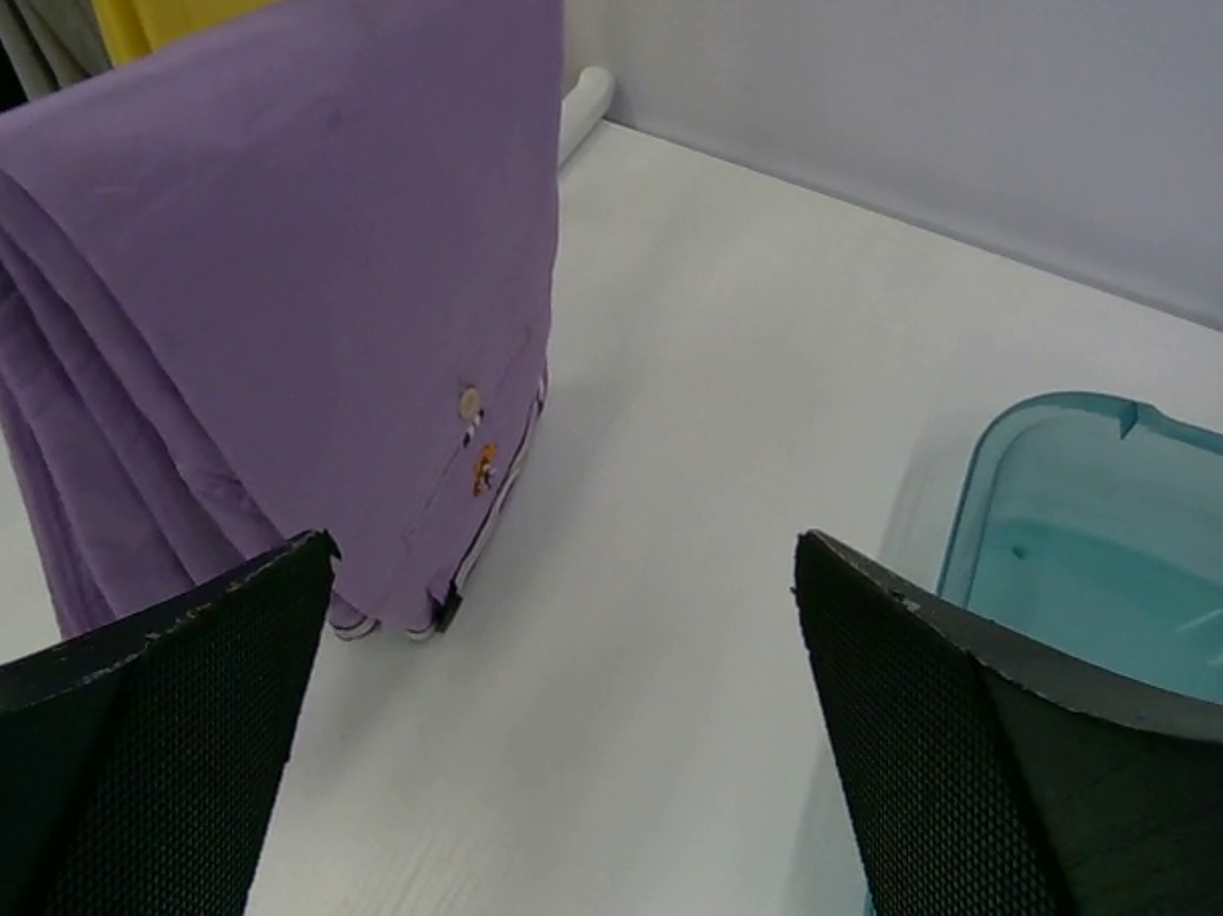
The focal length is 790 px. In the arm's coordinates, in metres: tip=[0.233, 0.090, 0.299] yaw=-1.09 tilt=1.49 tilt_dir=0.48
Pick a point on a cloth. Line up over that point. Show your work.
Cloth: at (257, 255)
Going straight down, the gripper lands at: (549, 823)
Error right in the image ≈ -0.082 m
Error up in the image ≈ 0.094 m
Image right, in the arm's axes = (cos(yaw), sin(yaw)) = (cos(-1.09), sin(-1.09)) = (0.462, -0.887)
Image up, in the arm's axes = (-sin(yaw), cos(yaw)) = (0.887, 0.462)
Move = error right × image right + error up × image up = -0.082 × (0.462, -0.887) + 0.094 × (0.887, 0.462) = (0.045, 0.116) m
Goal = tip + move = (0.233, 0.090) + (0.045, 0.116) = (0.278, 0.206) m
Length of the move = √(0.045² + 0.116²) = 0.124 m
Lined up to begin with (within 0.02 m)? 0.124 ≥ 0.02, so no
